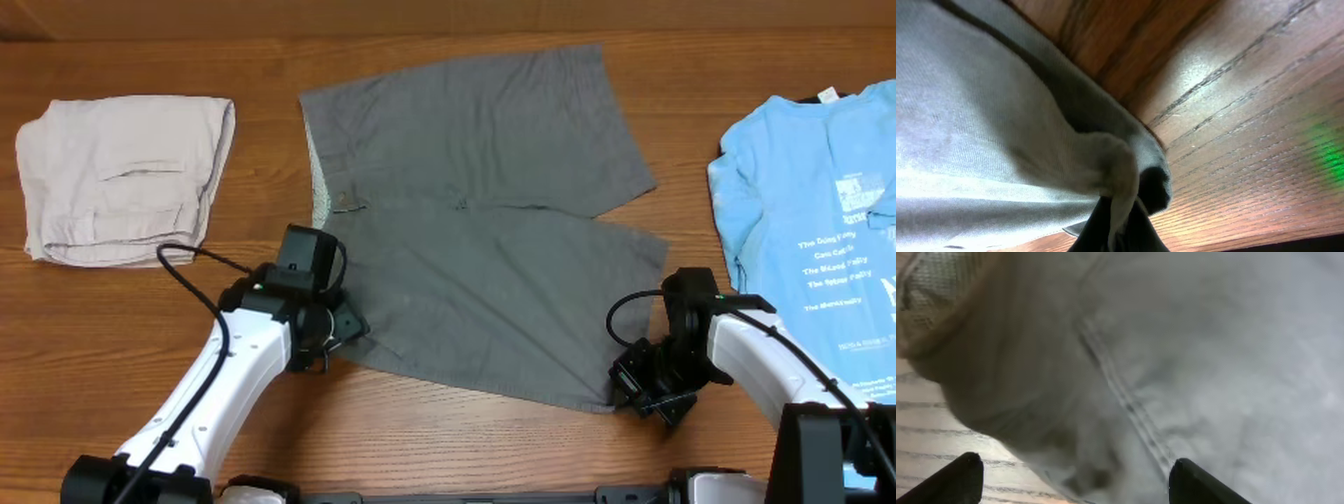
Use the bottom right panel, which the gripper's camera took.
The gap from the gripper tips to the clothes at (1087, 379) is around 3.4 centimetres.
